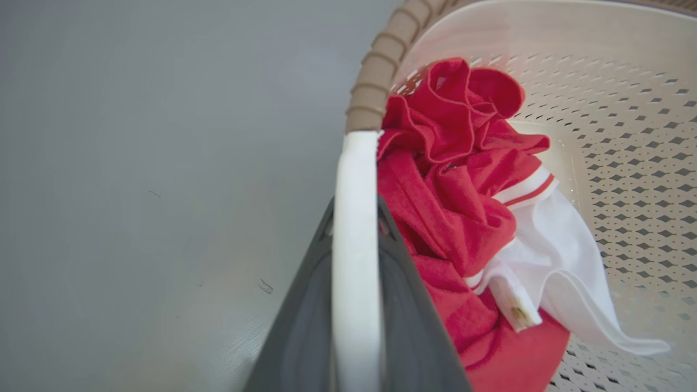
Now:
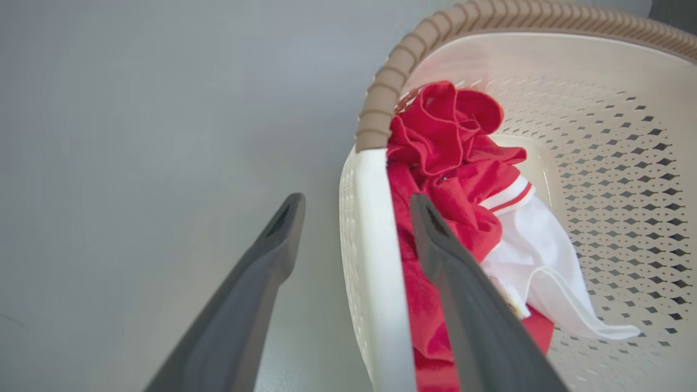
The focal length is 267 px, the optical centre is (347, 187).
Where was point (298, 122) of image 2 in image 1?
[287, 102]
